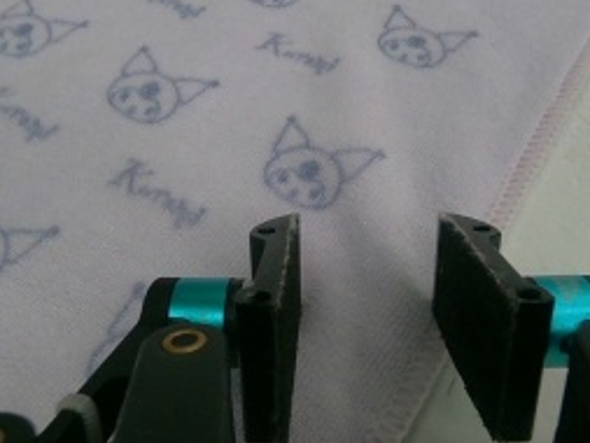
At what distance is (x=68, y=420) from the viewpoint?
0.202 feet

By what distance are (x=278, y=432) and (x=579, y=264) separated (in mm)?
80

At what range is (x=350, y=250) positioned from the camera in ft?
0.336

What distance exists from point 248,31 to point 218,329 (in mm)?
114

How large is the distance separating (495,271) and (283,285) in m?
0.031

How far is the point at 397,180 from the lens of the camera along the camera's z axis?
0.125 meters

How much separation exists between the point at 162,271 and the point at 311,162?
48 millimetres

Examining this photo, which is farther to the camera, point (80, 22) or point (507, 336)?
point (80, 22)

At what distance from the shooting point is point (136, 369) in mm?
63

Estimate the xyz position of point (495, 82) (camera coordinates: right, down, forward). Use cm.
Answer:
(5.7, -3.9, 14.3)

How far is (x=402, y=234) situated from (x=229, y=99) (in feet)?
0.223

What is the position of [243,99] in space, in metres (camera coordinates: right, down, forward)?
(-0.014, -0.034, 0.144)

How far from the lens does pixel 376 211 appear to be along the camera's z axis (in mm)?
109

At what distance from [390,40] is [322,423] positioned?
0.115 m

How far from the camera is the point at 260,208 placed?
0.110 m

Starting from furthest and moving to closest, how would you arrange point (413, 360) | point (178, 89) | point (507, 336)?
point (178, 89) → point (413, 360) → point (507, 336)

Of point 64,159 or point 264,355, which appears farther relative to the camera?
point 64,159

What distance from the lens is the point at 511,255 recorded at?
0.114 meters

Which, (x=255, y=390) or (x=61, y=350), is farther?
(x=61, y=350)

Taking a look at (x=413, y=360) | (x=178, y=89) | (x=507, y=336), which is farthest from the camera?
(x=178, y=89)

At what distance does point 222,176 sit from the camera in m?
0.123

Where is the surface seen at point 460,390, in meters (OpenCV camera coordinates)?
(0.029, 0.030, 0.086)

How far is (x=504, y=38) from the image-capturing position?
0.154m
